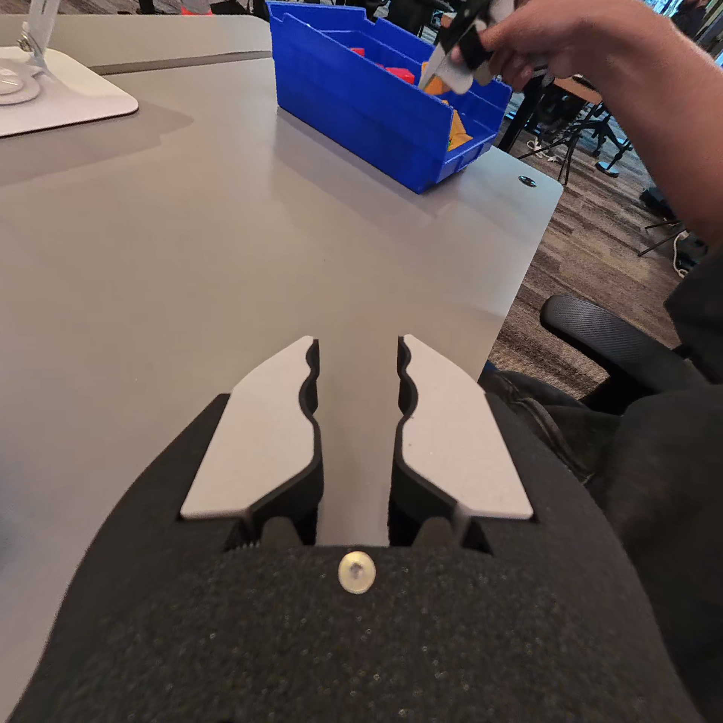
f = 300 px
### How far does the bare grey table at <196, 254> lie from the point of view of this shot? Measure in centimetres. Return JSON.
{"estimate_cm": 27}

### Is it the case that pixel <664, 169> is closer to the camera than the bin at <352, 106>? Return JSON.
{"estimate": true}

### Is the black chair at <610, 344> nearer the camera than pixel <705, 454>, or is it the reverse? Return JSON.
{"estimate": "pixel <705, 454>"}

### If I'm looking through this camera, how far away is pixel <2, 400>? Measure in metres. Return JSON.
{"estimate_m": 0.17}

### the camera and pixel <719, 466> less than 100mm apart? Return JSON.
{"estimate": false}

